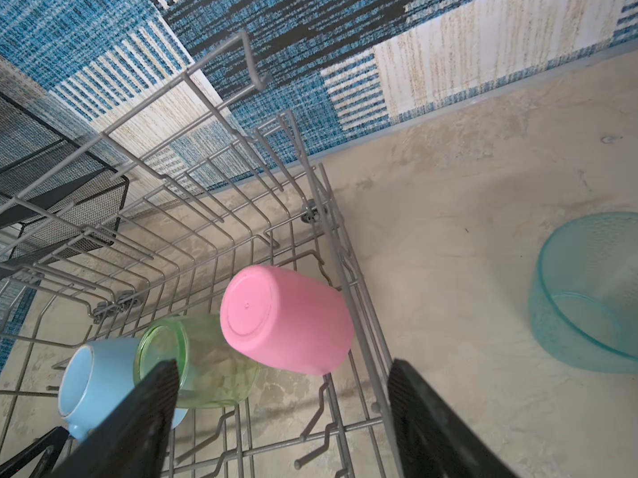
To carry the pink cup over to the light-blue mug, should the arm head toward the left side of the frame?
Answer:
Yes
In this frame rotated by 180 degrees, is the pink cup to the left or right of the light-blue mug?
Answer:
Left
